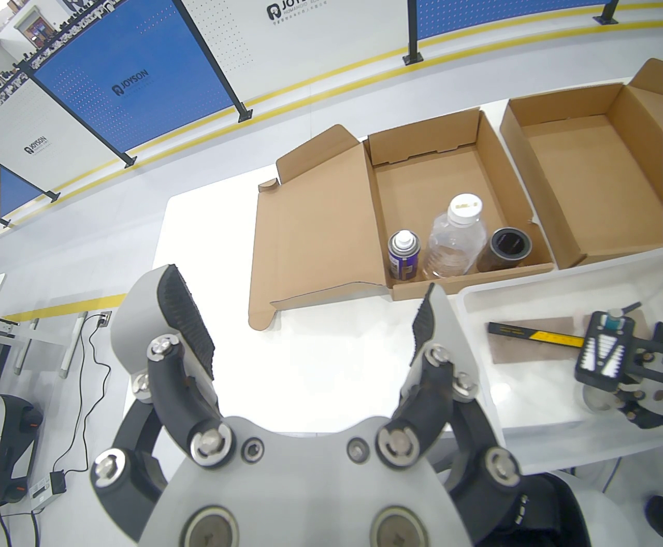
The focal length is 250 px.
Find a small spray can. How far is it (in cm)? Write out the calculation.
Pixel: (404, 245)
Edges: (389, 255), (418, 255)
Size in the image = 418 - 389 = 29 px
True size: about 4.0 cm
Depth = focal length * true size / size in the image = 250 * 4.0 / 29 = 34.5 cm
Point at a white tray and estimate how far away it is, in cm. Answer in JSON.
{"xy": [549, 428], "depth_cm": 29.4}
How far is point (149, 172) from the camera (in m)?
2.38
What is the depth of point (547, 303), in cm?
34.5
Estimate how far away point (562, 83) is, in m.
1.39
